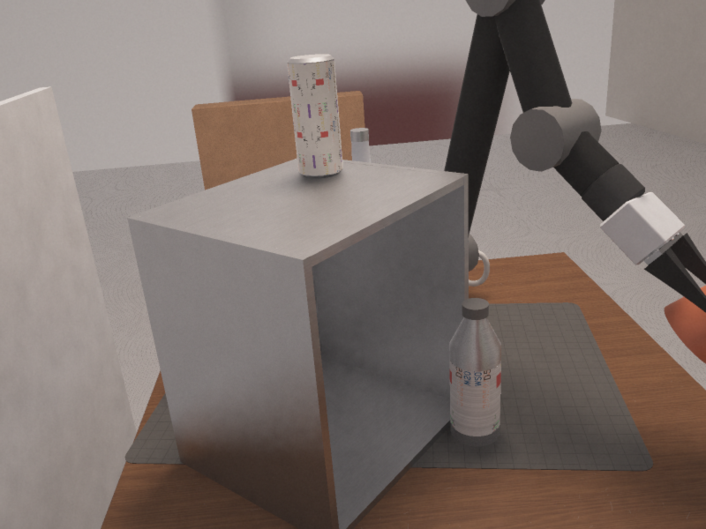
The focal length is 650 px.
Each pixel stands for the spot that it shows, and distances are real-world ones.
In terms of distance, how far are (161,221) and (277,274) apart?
0.165 meters

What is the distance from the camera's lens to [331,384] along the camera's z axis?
0.896m

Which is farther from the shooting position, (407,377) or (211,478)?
(407,377)

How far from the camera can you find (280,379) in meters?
0.598

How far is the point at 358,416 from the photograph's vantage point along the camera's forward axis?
82.5 cm

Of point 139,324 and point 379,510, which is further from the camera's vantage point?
point 139,324

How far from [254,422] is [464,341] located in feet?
0.817

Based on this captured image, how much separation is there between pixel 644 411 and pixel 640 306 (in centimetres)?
182.6

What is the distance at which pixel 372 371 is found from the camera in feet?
3.009

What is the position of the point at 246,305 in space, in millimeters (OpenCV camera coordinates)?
(-97, 37, 589)

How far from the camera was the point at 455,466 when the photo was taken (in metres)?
0.740

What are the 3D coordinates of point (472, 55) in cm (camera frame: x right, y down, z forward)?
(14.0, -24.5, 75.9)

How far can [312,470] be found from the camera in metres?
0.618

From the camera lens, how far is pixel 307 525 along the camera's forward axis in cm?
65.8

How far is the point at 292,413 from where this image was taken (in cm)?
60.5

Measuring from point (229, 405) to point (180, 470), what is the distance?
0.531 feet

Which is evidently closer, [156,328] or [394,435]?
[156,328]
